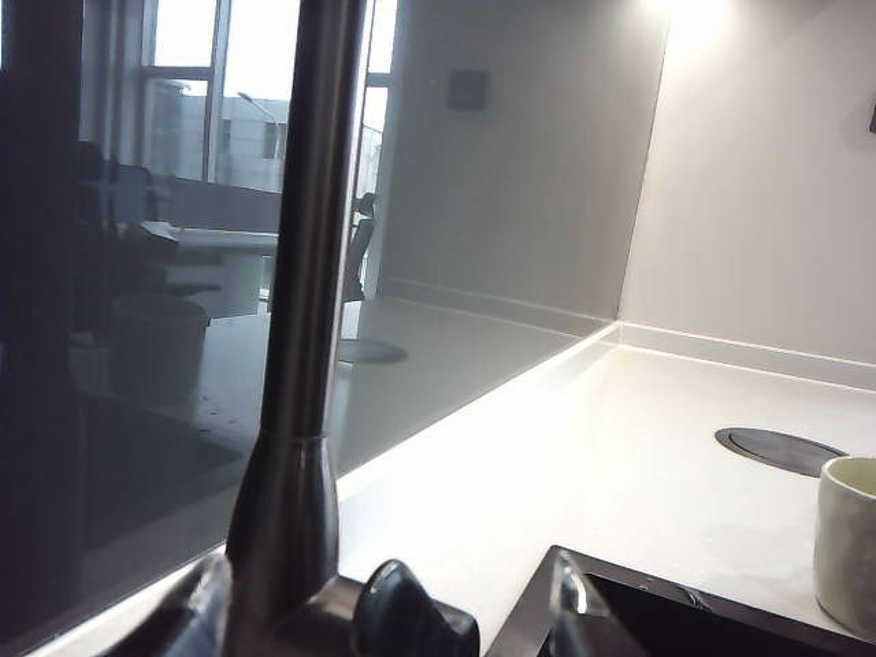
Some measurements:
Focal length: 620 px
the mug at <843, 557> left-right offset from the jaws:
25.8 cm to the right.
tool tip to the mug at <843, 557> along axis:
21.4 cm.
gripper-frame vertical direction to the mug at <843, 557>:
Down.
